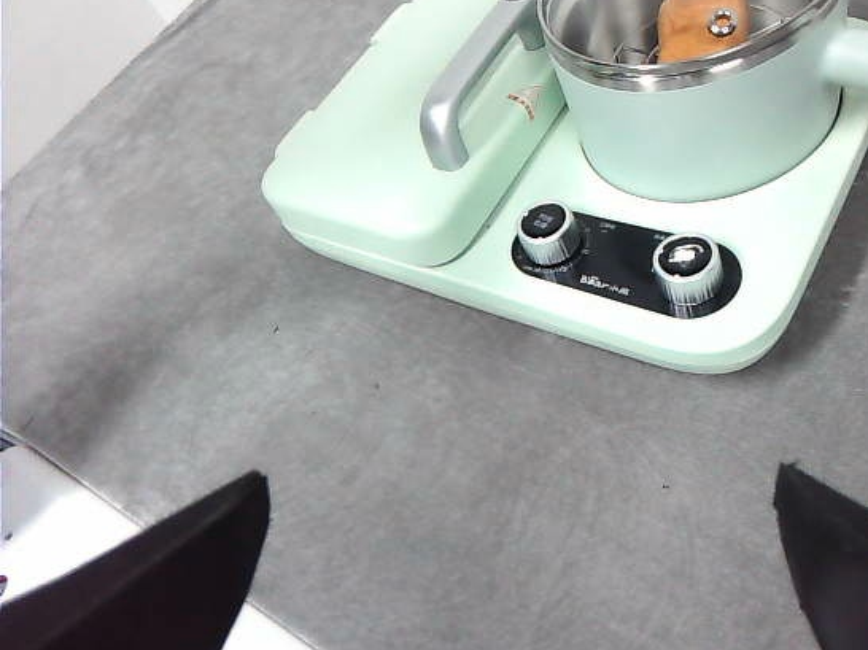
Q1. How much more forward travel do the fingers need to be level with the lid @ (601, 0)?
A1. 12.6 inches.

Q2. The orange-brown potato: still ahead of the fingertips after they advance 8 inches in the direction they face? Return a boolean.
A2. True

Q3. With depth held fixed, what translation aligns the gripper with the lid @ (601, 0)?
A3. Right 1.7 inches, up 3.6 inches.

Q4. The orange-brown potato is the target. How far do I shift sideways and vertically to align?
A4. Right 3.2 inches, up 2.9 inches.

